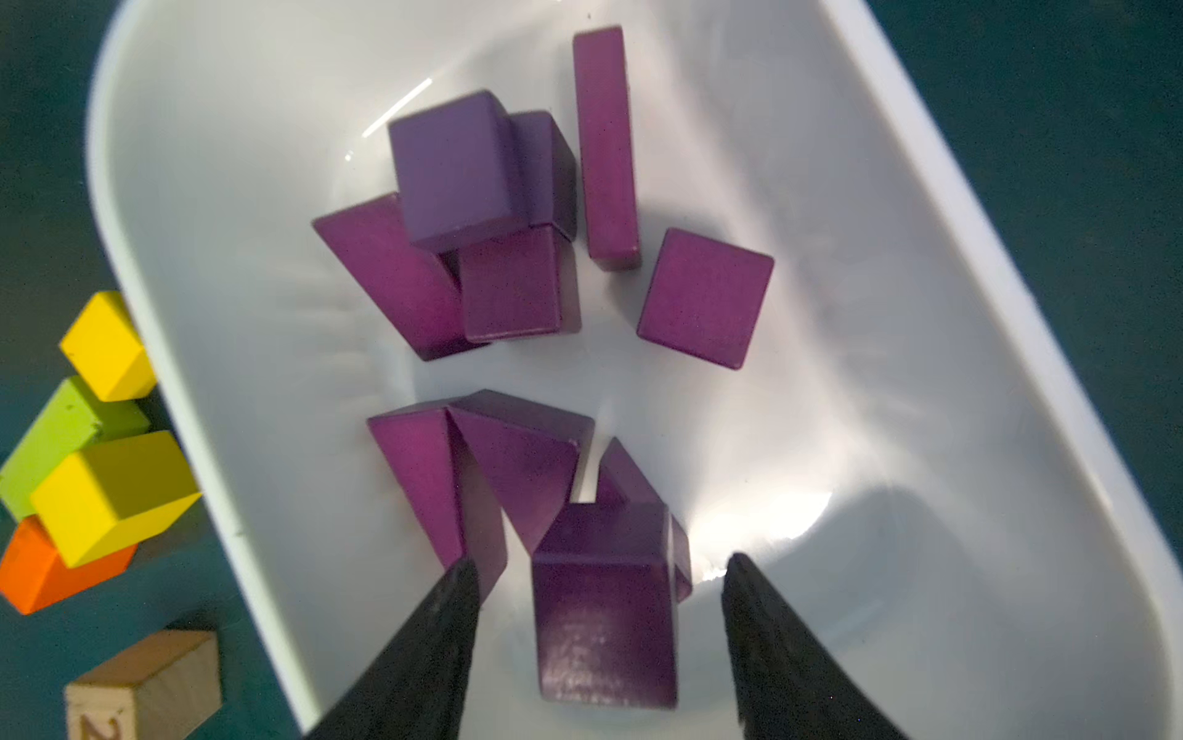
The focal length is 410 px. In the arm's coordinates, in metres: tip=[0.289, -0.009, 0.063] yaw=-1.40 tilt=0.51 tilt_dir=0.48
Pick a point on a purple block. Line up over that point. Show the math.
Purple block: at (604, 615)
Where the gripper would land: (594, 584)
Offset right in the picture ≈ 0.003 m
Offset up in the picture ≈ -0.001 m
Picture right, in the arm's axes = (cos(yaw), sin(yaw)) = (cos(-1.40), sin(-1.40)) = (0.170, -0.985)
Picture up, in the arm's axes = (-sin(yaw), cos(yaw)) = (0.985, 0.170)
Move = offset right * picture right + offset up * picture up = 0.003 * (0.170, -0.985) + (-0.001) * (0.985, 0.170) = (0.000, -0.003) m
Goal = tip + move = (0.289, -0.009) + (0.000, -0.003) = (0.289, -0.012) m
Distance to move = sqrt(0.000^2 + (-0.003)^2) = 0.003 m
Already lined up (within 0.02 m)? 0.003 < 0.02, so yes
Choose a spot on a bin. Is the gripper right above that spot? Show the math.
Bin: at (895, 320)
Where the gripper would land: (594, 584)
Offset right in the picture ≈ 0.068 m
Offset up in the picture ≈ 0.057 m
Picture right, in the arm's axes = (cos(yaw), sin(yaw)) = (cos(-1.40), sin(-1.40)) = (0.170, -0.985)
Picture up, in the arm's axes = (-sin(yaw), cos(yaw)) = (0.985, 0.170)
Move = offset right * picture right + offset up * picture up = 0.068 * (0.170, -0.985) + 0.057 * (0.985, 0.170) = (0.068, -0.057) m
Goal = tip + move = (0.289, -0.009) + (0.068, -0.057) = (0.357, -0.066) m
Distance to move = sqrt(0.068^2 + (-0.057)^2) = 0.089 m
Lined up (within 0.02 m)? 0.089 >= 0.02, so no
